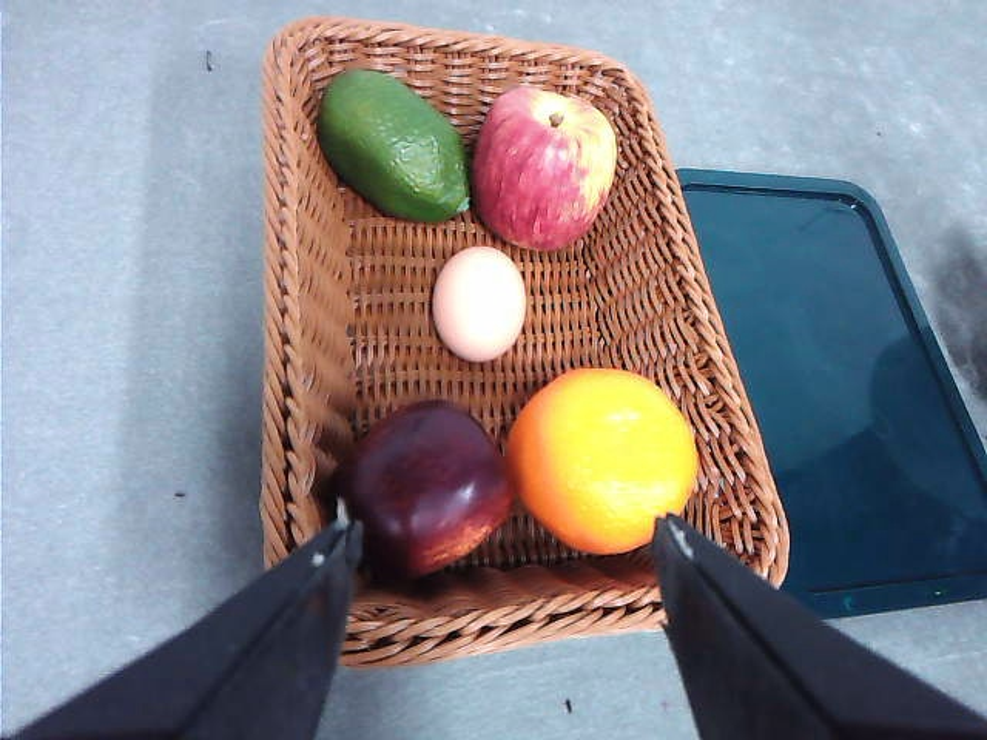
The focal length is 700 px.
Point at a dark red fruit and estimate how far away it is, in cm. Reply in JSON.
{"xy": [429, 486], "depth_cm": 24.3}
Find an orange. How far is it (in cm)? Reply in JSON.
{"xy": [603, 457], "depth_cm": 26.5}
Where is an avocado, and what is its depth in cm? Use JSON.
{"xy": [392, 144], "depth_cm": 32.3}
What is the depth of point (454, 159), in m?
0.336
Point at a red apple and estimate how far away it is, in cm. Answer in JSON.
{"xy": [542, 165], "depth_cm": 31.9}
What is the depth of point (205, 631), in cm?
8.7
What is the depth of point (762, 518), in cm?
28.1
